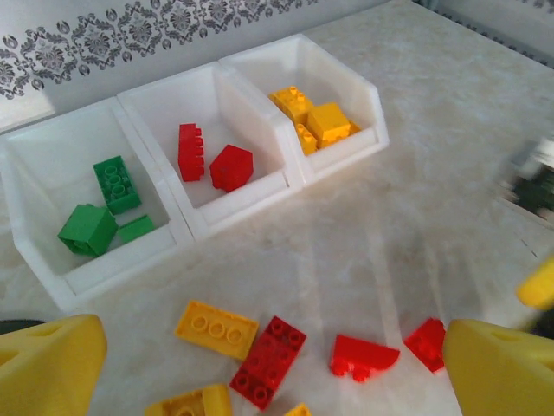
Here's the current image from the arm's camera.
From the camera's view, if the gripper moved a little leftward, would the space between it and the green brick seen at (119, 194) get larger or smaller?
Smaller
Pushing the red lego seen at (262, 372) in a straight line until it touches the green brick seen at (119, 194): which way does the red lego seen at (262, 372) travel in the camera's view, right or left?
Left
